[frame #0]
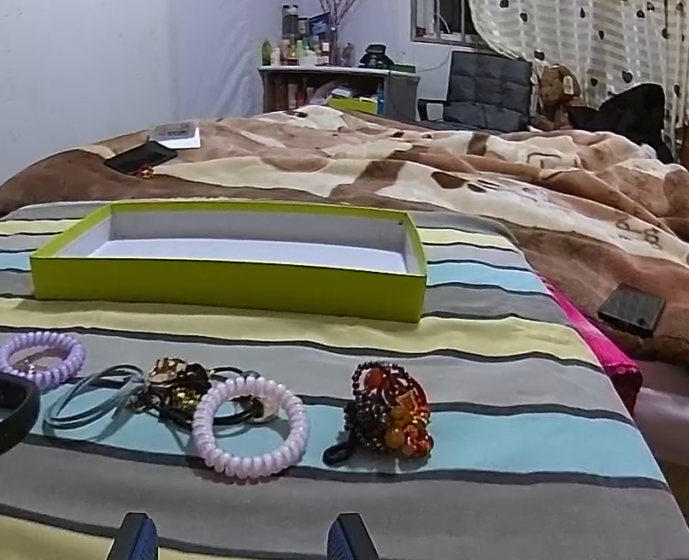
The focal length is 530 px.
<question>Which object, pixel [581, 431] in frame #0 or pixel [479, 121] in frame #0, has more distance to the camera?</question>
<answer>Pixel [479, 121] in frame #0.</answer>
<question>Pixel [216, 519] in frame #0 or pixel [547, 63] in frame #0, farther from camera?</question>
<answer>Pixel [547, 63] in frame #0.</answer>
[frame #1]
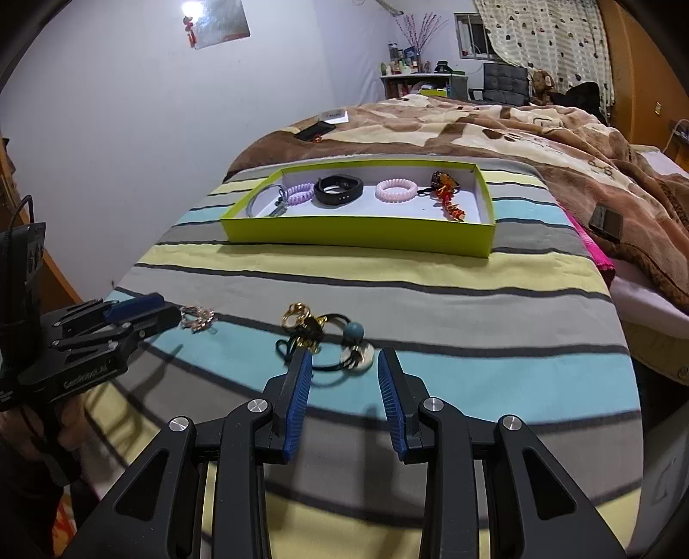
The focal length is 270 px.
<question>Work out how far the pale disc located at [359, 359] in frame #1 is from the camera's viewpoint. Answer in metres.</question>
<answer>0.15m.</answer>
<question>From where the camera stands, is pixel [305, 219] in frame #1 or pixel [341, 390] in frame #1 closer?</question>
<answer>Pixel [341, 390] in frame #1.</answer>
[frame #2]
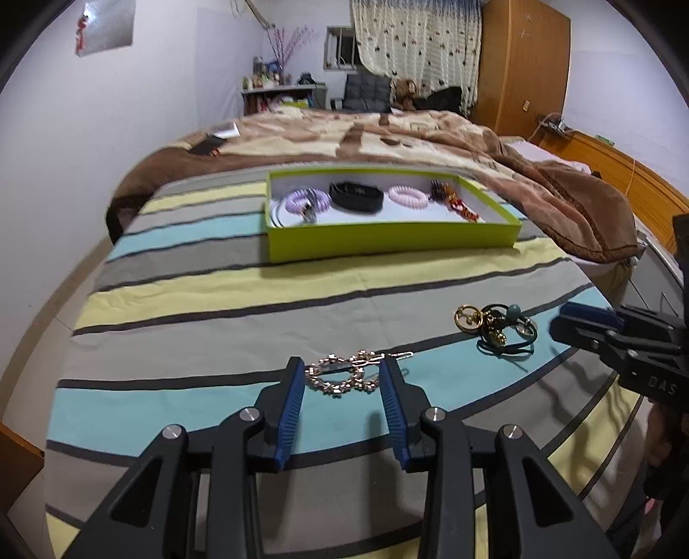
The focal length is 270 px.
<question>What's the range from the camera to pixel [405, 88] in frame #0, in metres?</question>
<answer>2.67m.</answer>
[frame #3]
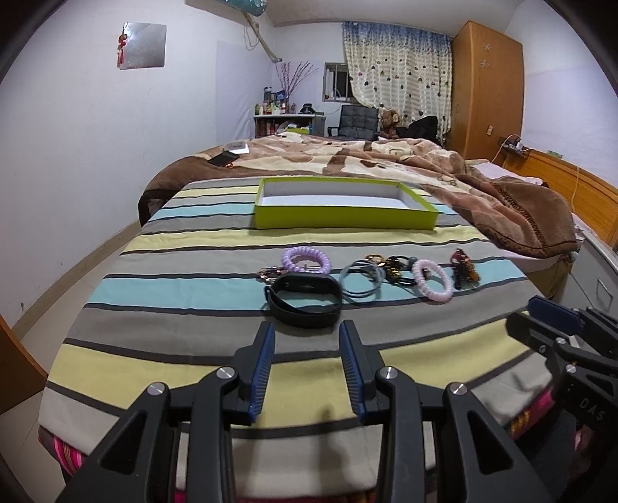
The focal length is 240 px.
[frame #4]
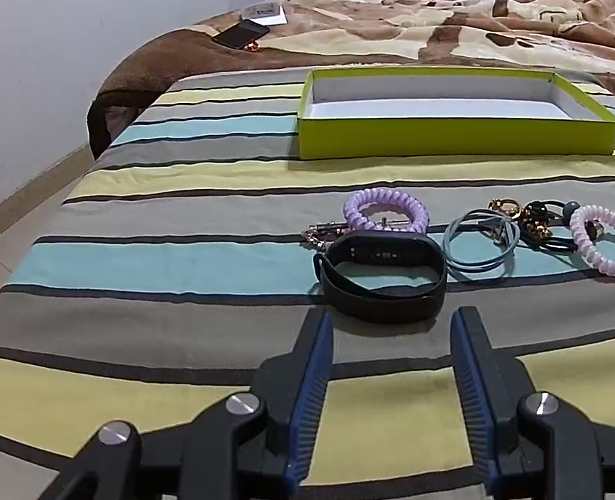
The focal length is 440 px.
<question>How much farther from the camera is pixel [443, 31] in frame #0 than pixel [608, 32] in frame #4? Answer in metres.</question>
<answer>1.79m.</answer>
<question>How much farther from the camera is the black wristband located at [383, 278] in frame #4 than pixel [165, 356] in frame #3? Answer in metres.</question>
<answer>0.08m.</answer>
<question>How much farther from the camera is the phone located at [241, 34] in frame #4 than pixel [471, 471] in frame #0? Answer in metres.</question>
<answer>0.74m.</answer>
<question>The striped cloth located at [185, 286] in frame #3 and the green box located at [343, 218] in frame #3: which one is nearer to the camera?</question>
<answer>The striped cloth.</answer>
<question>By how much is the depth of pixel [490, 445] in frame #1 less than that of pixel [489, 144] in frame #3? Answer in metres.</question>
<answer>1.30m.</answer>
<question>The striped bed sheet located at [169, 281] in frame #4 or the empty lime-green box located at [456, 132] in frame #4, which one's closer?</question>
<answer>The striped bed sheet.</answer>
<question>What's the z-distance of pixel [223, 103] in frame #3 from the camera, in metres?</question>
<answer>1.77m.</answer>
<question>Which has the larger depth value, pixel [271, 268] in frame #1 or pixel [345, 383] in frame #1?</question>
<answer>Pixel [271, 268] in frame #1.</answer>
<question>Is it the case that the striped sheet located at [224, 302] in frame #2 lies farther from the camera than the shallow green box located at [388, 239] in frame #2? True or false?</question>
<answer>False.</answer>
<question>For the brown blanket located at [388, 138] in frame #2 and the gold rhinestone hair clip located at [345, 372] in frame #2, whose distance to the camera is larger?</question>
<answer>The brown blanket.</answer>
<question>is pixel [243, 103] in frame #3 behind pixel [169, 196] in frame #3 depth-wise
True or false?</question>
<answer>True.</answer>
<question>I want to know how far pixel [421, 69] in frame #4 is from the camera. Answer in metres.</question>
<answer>0.42m.</answer>
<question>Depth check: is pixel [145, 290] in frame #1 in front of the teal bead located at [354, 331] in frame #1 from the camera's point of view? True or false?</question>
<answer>False.</answer>
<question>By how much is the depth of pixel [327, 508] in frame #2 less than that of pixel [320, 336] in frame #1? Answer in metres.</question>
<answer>0.08m.</answer>
